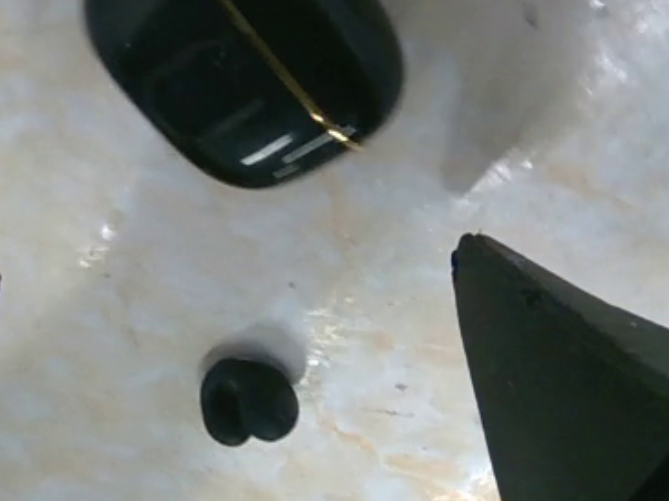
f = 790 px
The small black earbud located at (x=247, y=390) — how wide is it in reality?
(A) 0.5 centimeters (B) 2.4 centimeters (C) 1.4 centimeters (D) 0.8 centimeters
B
